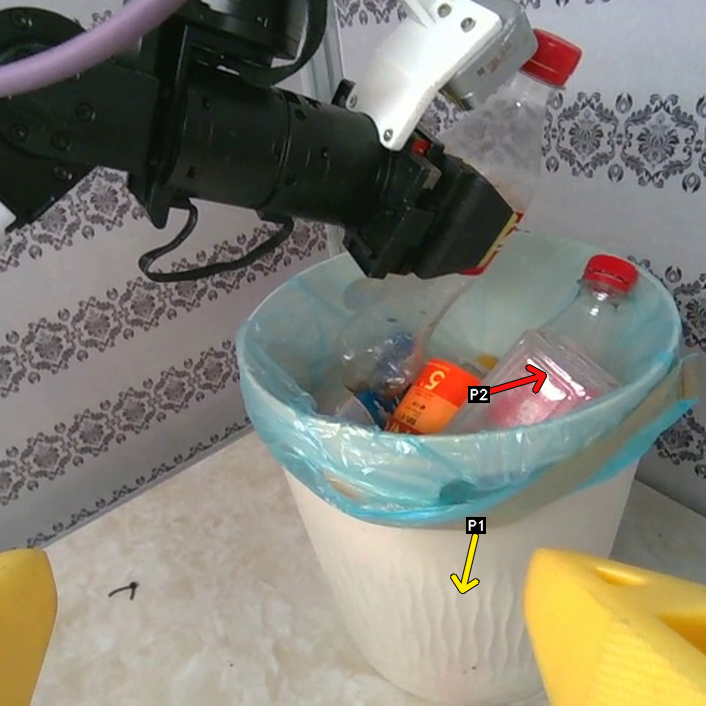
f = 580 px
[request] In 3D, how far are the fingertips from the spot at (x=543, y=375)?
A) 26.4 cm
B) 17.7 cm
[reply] A
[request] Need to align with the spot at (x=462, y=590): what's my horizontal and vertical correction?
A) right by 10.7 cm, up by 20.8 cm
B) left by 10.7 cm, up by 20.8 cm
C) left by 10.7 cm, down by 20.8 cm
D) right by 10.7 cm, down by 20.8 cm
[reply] D
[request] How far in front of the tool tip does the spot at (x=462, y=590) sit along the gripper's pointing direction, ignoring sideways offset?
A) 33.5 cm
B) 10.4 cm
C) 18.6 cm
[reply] C
